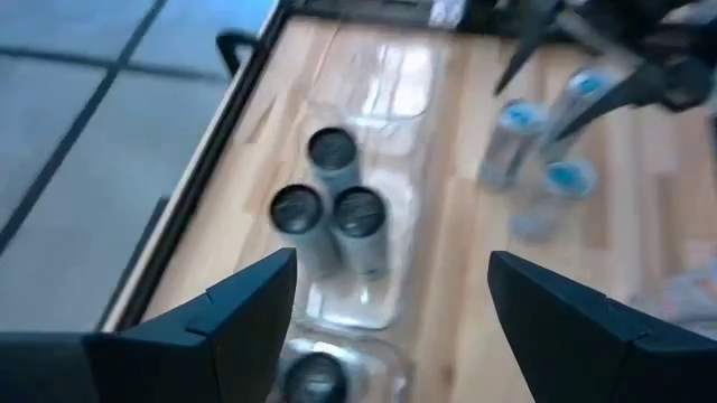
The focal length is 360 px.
Question: Could you work out the distance between the surface at 239,191 and the surface at 622,41 (metres)? Return JSON.
Answer: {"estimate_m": 0.483}

Question: Camera-wise, the surface at 47,324 or the surface at 389,157, which is closer? Return JSON.
Answer: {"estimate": "surface at 389,157"}

Question: Estimate the camera's range to the surface at 220,166. (Unit: metres) Return JSON.
Answer: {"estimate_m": 0.567}

Question: At what distance from the camera does the surface at 239,191 appear (metres)? Return JSON.
Answer: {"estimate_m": 0.546}

Question: Is the surface at 459,150 in excess of 1 meter from the lens? Return JSON.
Answer: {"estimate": false}

Question: Guess how far the surface at 622,41 is from the lens. (Unit: metres) Return JSON.
Answer: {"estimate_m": 0.288}

Question: Under 0.03 meters from the camera, the surface at 260,317? Return JSON.
Answer: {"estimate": false}

Question: How far are the surface at 47,324 and the surface at 260,317 from each other (metres)? Return JSON.
Answer: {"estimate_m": 1.776}

